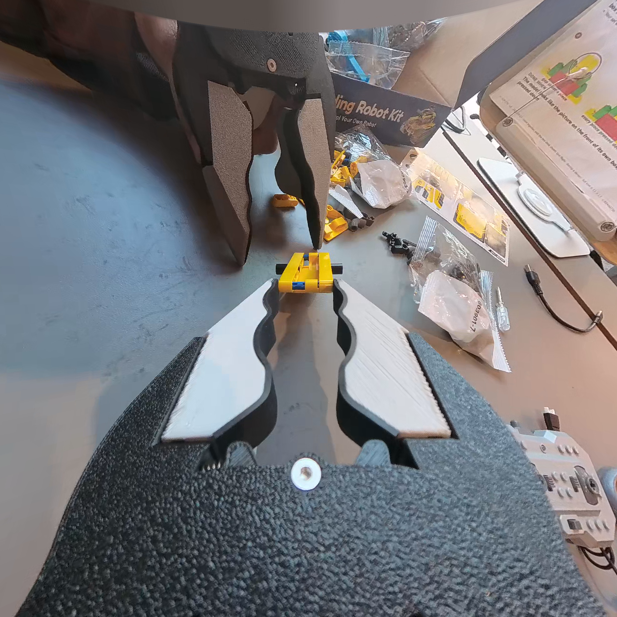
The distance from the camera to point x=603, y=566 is 17.3 centimetres.
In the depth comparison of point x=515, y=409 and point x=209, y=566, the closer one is point x=209, y=566.
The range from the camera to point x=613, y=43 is 32.1 centimetres.
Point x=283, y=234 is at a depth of 21.8 centimetres.
